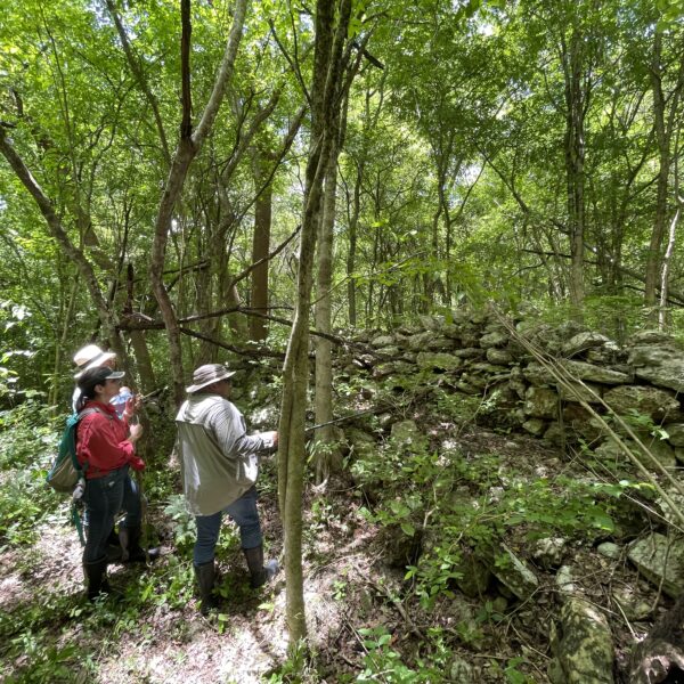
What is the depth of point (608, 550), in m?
2.54
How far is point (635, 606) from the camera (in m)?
2.23
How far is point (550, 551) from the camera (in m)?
2.61
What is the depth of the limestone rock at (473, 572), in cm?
263.5
